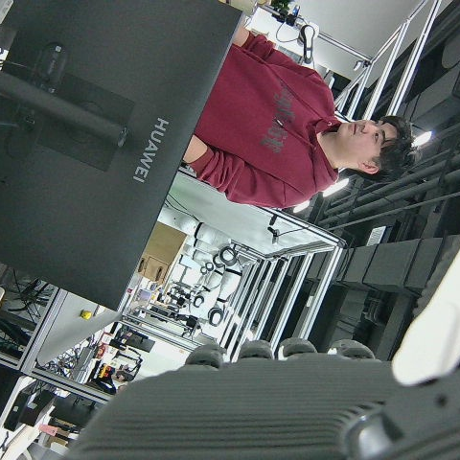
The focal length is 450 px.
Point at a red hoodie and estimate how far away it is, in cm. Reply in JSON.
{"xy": [268, 107], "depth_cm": 140.8}
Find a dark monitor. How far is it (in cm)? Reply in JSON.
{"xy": [59, 203], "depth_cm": 71.2}
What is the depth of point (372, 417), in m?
0.10
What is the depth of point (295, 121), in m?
1.45
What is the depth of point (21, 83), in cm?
62.2
